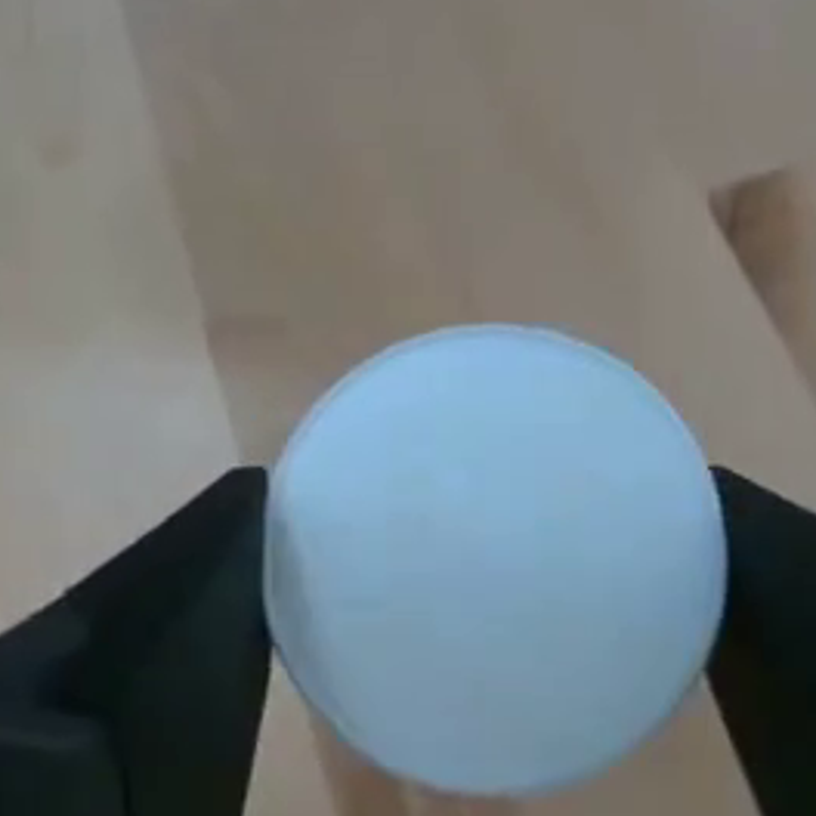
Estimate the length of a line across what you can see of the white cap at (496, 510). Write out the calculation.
Real size ≈ 4.2 cm
Edges: (496, 326), (496, 792)
Size in the image = 792 - 326 = 466 px
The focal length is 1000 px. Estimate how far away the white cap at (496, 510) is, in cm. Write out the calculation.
Depth = focal length · real size / size in the image = 1000 · 4.2 / 466 = 9.0 cm
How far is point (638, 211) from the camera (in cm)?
17.2
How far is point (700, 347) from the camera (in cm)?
16.1
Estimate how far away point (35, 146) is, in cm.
19.7
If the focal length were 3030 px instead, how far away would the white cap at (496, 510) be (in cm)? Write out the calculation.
Depth = focal length · real size / size in the image = 3030 · 4.2 / 466 = 27.3 cm
